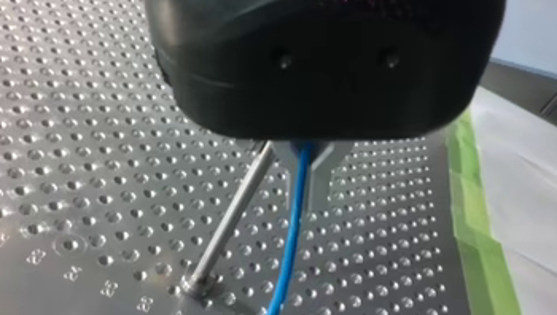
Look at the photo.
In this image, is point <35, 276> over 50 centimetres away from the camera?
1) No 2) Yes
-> 1)
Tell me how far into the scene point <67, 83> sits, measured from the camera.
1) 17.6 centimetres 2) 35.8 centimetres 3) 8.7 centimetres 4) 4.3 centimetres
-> 2)
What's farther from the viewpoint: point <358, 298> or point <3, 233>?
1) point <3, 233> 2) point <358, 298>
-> 2)
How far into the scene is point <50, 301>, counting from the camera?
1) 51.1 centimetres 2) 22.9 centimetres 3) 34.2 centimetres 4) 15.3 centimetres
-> 2)
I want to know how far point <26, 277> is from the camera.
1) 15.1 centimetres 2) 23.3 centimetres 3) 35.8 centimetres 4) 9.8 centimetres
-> 2)
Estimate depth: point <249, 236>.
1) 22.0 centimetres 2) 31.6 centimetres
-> 2)
